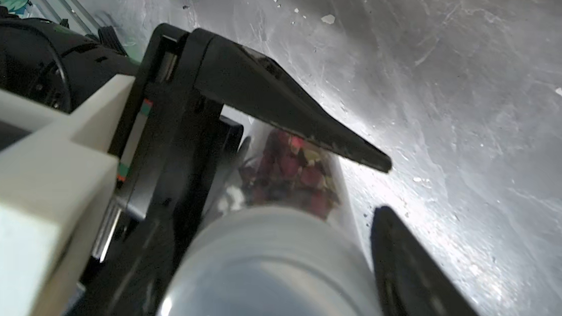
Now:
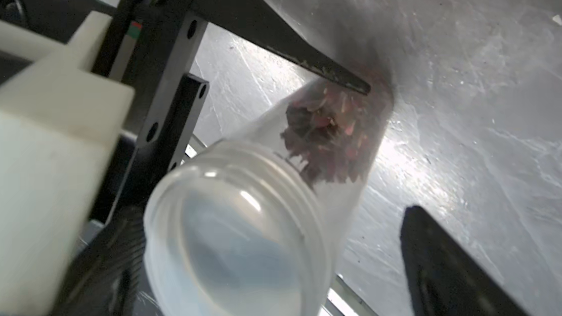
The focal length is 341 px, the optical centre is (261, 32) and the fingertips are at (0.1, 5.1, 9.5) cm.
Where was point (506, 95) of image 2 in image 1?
[522, 157]
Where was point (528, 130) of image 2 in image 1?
[546, 191]
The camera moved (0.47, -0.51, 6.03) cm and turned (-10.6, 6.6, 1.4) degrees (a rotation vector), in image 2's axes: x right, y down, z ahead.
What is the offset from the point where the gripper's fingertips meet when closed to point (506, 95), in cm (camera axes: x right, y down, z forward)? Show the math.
Same point in image 1: (522, 157)
Lens distortion: small
Corrected for the turn = (522, 157) rotated by (10.6, -6.6, -1.4) degrees = (457, 78)
Disparity in x = 457 - 506 = -49 px
Pixels from centre = 457 - 261 = 196 px
Depth = (focal length * move right - pixels from centre * move ahead) / disparity = (341 * 0.47 - 196 * 6.03) / (-49) = (160.27 - 1181.88) / (-49) = -1021.61 / (-49) = 20.8 cm
Right of the camera ~ 14.9 cm
Down from the camera ~ 3.6 cm
Offset = (right, down, depth) - fingertips = (14.9, 3.6, 20.8) - (0.1, 5.1, 9.5) = (14.8, -1.5, 11.3) cm
Between the fingers? no
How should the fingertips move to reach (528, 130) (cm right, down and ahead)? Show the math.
Same point in image 1: (546, 191)
Lens distortion: small
Corrected for the turn = (546, 191) rotated by (10.6, -6.6, -1.4) degrees = (473, 105)
Disparity in x = 473 - 528 = -55 px
Pixels from centre = 473 - 261 = 212 px
Depth = (focal length * move right - pixels from centre * move ahead) / disparity = (341 * 0.47 - 212 * 6.03) / (-55) = (160.27 - 1278.36) / (-55) = -1118.09 / (-55) = 20.3 cm
Right of the camera ~ 15.9 cm
Down from the camera ~ 5.5 cm
Offset = (right, down, depth) - fingertips = (15.9, 5.5, 20.3) - (0.1, 5.1, 9.5) = (15.8, 0.4, 10.8) cm
Between the fingers? no
